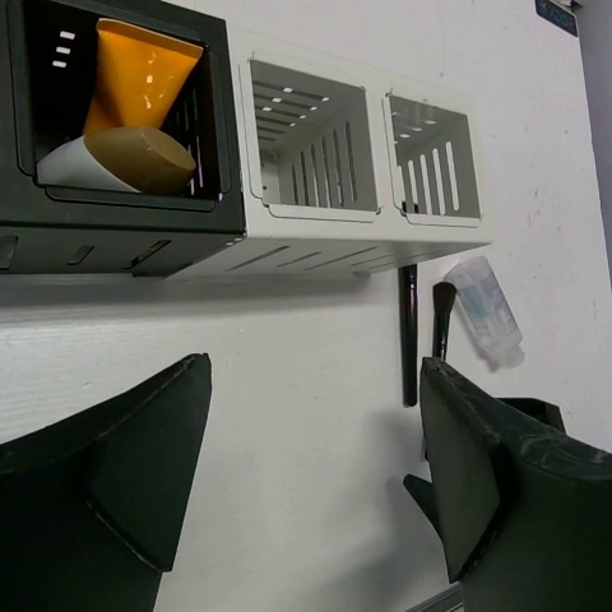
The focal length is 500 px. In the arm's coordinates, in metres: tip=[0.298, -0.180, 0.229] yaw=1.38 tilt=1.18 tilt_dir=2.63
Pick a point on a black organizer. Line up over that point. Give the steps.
Black organizer: at (86, 242)
Spot straight below the gripper: (118, 384)
Offset right in the picture ≈ -0.046 m
Offset up in the picture ≈ 0.057 m
Picture right, in the arm's axes = (cos(yaw), sin(yaw)) = (cos(1.38), sin(1.38)) = (0.190, 0.982)
Picture up, in the arm's axes = (-sin(yaw), cos(yaw)) = (-0.982, 0.190)
Move = offset right × picture right + offset up × picture up = -0.046 × (0.190, 0.982) + 0.057 × (-0.982, 0.190) = (-0.065, -0.034) m
Target = tip + move = (0.298, -0.180) + (-0.065, -0.034) = (0.233, -0.214) m
Length of the move = √((-0.065)² + (-0.034)²) = 0.073 m
Lined up already (within 0.02 m)? 0.073 ≥ 0.02, so no
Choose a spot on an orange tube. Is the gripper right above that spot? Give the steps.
Orange tube: at (137, 77)
Spot straight below the gripper: (118, 384)
Offset right in the picture ≈ -0.035 m (as if seen from straight overhead; perspective puts the point's pixel right of the landing spot)
Offset up in the picture ≈ 0.135 m
Picture right, in the arm's axes = (cos(yaw), sin(yaw)) = (cos(1.38), sin(1.38)) = (0.190, 0.982)
Picture up, in the arm's axes = (-sin(yaw), cos(yaw)) = (-0.982, 0.190)
Move = offset right × picture right + offset up × picture up = -0.035 × (0.190, 0.982) + 0.135 × (-0.982, 0.190) = (-0.139, -0.009) m
Target = tip + move = (0.298, -0.180) + (-0.139, -0.009) = (0.159, -0.189) m
Length of the move = √((-0.139)² + (-0.009)²) = 0.139 m
Lined up (within 0.02 m)? 0.139 ≥ 0.02, so no
